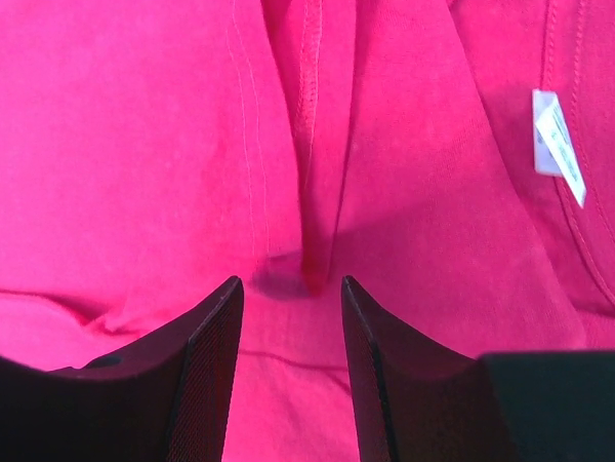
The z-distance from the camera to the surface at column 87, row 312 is 21.5 centimetres.
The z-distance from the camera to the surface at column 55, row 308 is 21.7 centimetres.
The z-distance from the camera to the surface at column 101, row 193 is 19.5 centimetres.
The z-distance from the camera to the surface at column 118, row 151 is 18.7 centimetres.
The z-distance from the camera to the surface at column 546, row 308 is 13.5 centimetres.
